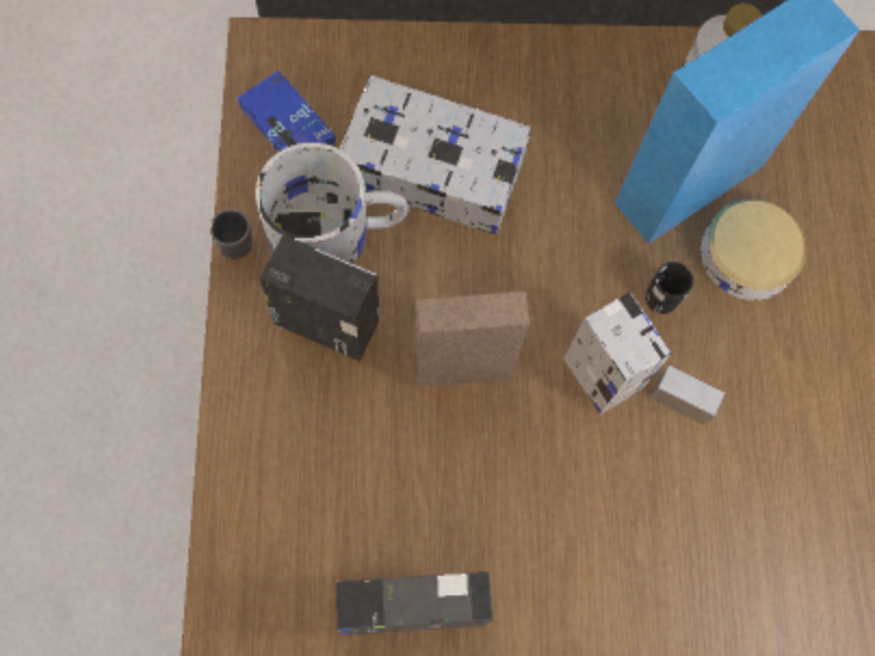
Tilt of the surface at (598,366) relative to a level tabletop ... 90°
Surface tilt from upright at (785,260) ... 89°
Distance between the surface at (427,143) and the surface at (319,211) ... 113 mm
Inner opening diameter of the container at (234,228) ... 30 mm
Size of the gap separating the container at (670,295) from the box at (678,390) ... 53 mm
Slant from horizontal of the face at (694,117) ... 90°
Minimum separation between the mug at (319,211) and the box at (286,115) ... 21 mm
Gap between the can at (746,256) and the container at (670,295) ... 31 mm
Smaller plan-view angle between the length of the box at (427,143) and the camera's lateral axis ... 19°
